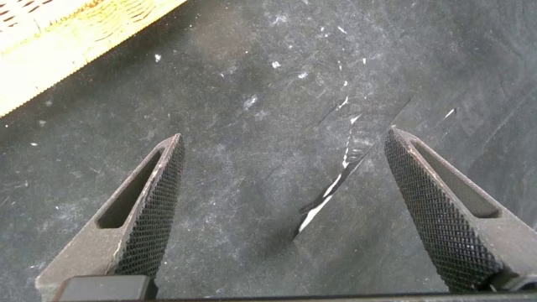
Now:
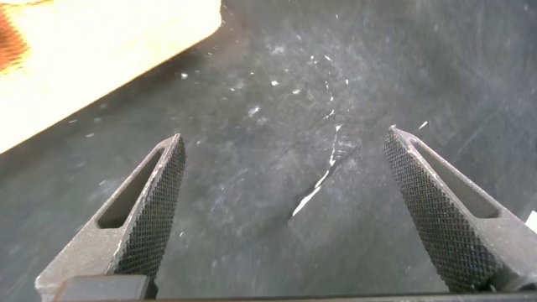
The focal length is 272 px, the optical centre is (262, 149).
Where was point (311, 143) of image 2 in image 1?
[321, 142]
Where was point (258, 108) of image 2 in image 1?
[255, 99]
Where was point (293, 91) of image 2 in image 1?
[298, 75]
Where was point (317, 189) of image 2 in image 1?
[328, 197]
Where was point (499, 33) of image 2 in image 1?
out of view
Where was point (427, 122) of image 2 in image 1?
[455, 108]
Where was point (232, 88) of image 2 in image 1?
[222, 73]
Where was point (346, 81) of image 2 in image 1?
[364, 60]
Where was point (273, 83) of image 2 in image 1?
[274, 65]
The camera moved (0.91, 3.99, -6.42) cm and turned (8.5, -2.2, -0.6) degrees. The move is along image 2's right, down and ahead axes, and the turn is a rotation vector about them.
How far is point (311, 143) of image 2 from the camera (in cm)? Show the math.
In image 1: (321, 142)
Lens distortion: small
With the camera's turn undone = (321, 142) rotated by (-8.5, 2.2, 0.6) degrees = (332, 183)
Shift in y = 183 − 143 = 40 px
Pixels from centre = 183 − 149 = 34 px
Depth = (focal length × move down − pixels from centre × move ahead) / shift = (272 × 3.99 − 34 × (-6.42)) / 40 = (1085.28 − (-218.28)) / 40 = 1303.56 / 40 = 32.6 cm
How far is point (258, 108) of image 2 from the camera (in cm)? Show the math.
In image 1: (255, 99)
Lens distortion: small
With the camera's turn undone = (255, 99) rotated by (-8.5, 2.2, 0.6) degrees = (266, 140)
Shift in y = 140 − 108 = 32 px
Pixels from centre = 140 − 149 = -9 px
Depth = (focal length × move down − pixels from centre × move ahead) / shift = (272 × 3.99 − (-9) × (-6.42)) / 32 = (1085.28 − 57.78) / 32 = 1027.5 / 32 = 32.1 cm
